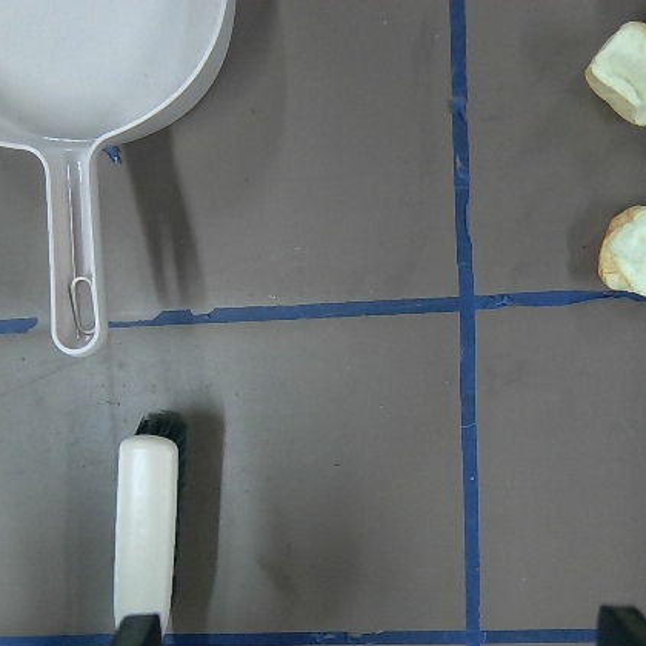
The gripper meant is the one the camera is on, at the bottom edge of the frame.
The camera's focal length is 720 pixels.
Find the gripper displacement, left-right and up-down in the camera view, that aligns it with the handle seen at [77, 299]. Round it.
Left 16 centimetres, up 7 centimetres
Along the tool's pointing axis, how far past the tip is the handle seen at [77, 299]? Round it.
28 centimetres
